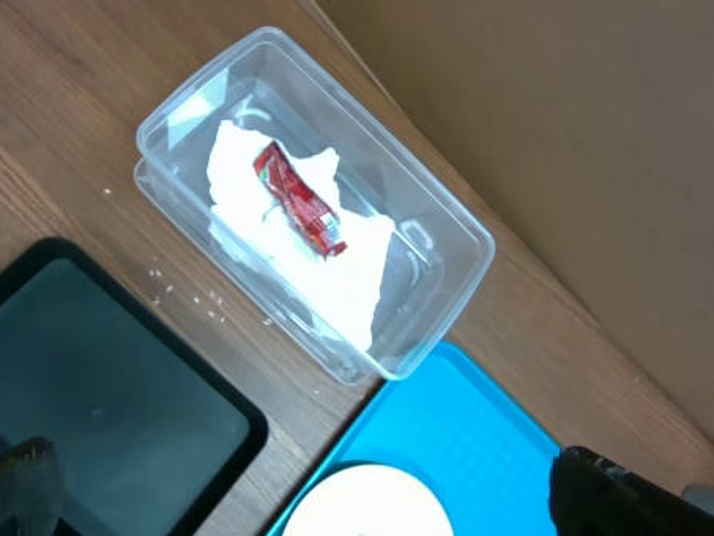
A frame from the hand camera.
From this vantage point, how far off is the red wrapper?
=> The red wrapper sits about 530 mm away.
